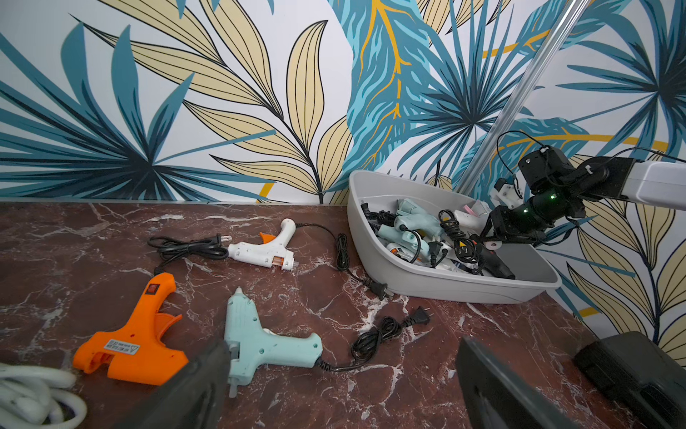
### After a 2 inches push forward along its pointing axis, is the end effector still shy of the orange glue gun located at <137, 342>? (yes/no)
Yes

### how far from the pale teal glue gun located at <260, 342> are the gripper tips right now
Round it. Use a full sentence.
The pale teal glue gun located at <260, 342> lies roughly 9 inches from the fingertips.

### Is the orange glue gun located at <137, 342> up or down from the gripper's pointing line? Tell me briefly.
You'd move down.

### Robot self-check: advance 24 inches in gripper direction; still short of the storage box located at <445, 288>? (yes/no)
No

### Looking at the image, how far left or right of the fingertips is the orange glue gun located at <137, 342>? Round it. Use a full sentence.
The side offset from the fingertips to the orange glue gun located at <137, 342> works out to 8 inches to the left.

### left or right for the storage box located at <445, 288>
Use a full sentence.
Relative to my fingers, the storage box located at <445, 288> is on my right.

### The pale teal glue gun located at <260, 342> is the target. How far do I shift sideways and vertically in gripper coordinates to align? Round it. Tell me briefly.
You'd move 4 inches to the left and 6 inches down.

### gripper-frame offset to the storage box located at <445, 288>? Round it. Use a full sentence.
Move 7 inches to the right, 9 inches down and 10 inches forward.

